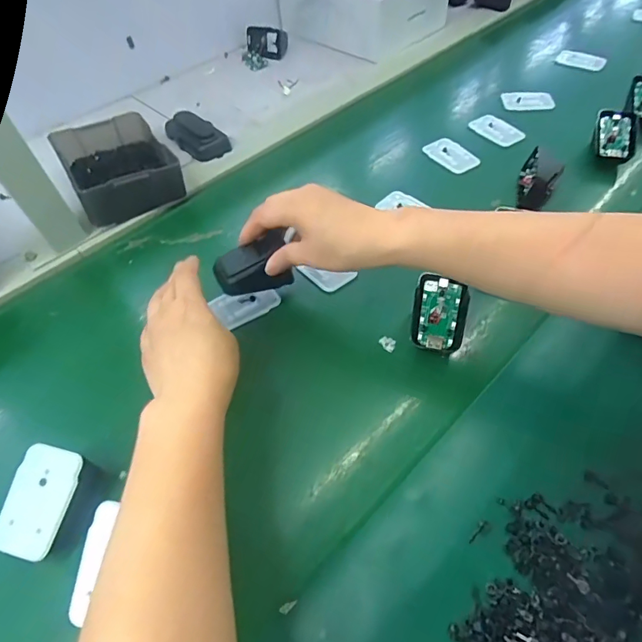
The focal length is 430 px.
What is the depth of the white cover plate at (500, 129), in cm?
58.1
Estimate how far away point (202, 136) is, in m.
0.573
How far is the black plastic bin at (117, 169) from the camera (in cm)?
52.5
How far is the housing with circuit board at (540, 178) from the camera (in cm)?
48.9
